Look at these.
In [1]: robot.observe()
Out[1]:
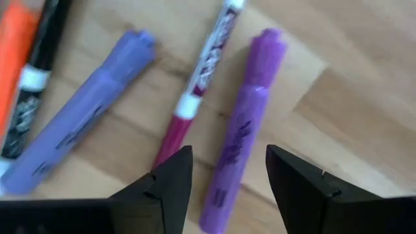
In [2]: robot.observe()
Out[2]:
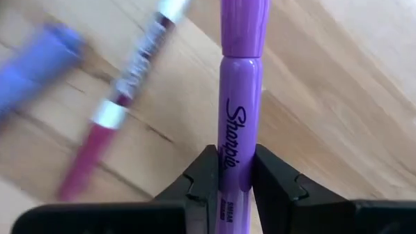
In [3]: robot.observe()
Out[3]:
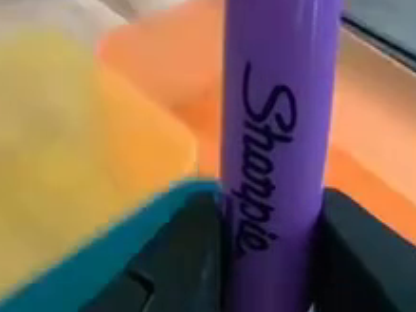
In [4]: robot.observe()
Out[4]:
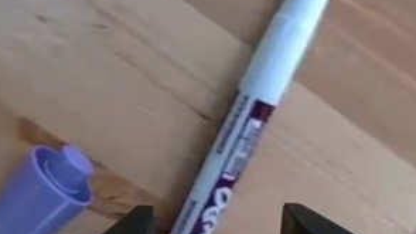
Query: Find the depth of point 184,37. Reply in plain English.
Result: I'd say 0.107 m.
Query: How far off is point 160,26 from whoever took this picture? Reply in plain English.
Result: It's roughly 0.106 m from the lens.
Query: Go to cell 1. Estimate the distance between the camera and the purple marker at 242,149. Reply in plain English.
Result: The depth is 0.113 m.
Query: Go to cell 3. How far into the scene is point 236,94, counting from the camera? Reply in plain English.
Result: Estimated at 0.084 m.
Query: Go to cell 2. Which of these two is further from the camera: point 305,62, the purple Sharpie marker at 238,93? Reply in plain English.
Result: Point 305,62 is deeper.
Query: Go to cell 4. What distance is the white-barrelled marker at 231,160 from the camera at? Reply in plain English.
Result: Estimated at 0.106 m.
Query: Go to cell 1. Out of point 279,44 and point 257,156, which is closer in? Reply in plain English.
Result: Point 279,44 is closest.
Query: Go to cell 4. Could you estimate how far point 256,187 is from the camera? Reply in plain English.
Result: 0.117 m from the camera.
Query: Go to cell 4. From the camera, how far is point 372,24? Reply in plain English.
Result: The depth is 0.112 m.
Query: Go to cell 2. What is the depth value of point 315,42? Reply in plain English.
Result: Somewhere near 0.117 m.
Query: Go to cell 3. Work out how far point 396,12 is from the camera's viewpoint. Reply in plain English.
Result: Depth: 2.142 m.
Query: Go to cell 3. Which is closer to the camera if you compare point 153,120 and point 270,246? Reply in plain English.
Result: The nearer one is point 270,246.
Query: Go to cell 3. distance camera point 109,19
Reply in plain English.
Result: Close to 0.440 m.
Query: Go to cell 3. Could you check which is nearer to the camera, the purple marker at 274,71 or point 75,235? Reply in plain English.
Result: Pretty sure it's the purple marker at 274,71.
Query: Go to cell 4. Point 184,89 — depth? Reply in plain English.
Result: It's about 0.110 m away.
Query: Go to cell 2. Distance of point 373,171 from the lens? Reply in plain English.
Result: About 0.124 m.
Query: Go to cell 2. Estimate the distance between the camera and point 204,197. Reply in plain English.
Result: The camera is 0.061 m from point 204,197.
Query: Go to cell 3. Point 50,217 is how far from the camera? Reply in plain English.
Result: Roughly 0.311 m.
